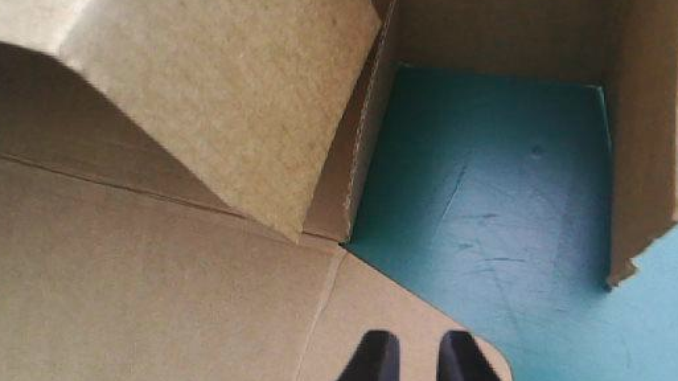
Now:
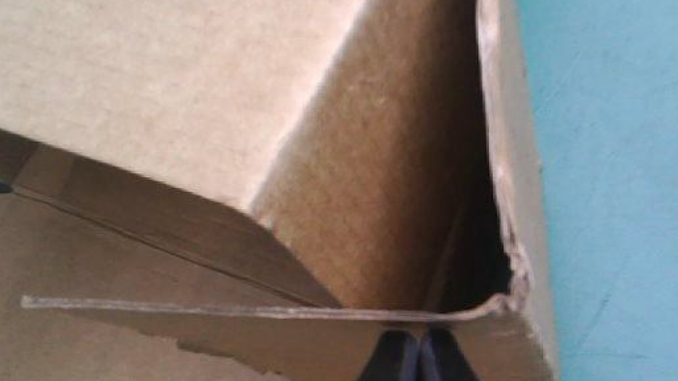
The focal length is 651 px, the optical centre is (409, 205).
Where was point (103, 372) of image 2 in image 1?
[20, 292]
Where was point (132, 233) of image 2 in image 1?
[30, 164]
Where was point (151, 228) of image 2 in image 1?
[47, 157]
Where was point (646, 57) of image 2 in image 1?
out of view
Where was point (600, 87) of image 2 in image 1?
out of view
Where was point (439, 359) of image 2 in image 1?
on the gripper
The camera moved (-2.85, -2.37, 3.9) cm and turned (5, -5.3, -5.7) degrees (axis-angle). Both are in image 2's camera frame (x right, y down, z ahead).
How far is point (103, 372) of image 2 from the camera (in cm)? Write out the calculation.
Match in image 1: (20, 292)
Lens distortion: small
With the camera's turn undone = (20, 292) rotated by (-5, 5.3, 5.7) degrees = (84, 310)
Shift in y = 310 − 372 = -62 px
Pixels from centre = 310 − 205 = 105 px
Depth = (focal length × move down − pixels from centre × move ahead) ÷ shift = (651 × (-2.37) − 105 × 3.9) ÷ (-62) = (-1542.87 − 409.5) ÷ (-62) = -1952.37 ÷ (-62) = 31.5 cm
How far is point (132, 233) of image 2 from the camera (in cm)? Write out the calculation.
Match in image 1: (30, 164)
Lens distortion: small
With the camera's turn undone = (30, 164) rotated by (-5, 5.3, 5.7) degrees = (111, 189)
Shift in y = 189 − 233 = -44 px
Pixels from centre = 189 − 205 = -16 px
Depth = (focal length × move down − pixels from centre × move ahead) ÷ shift = (651 × (-2.37) − (-16) × 3.9) ÷ (-44) = (-1542.87 − (-62.4)) ÷ (-44) = -1480.47 ÷ (-44) = 33.6 cm
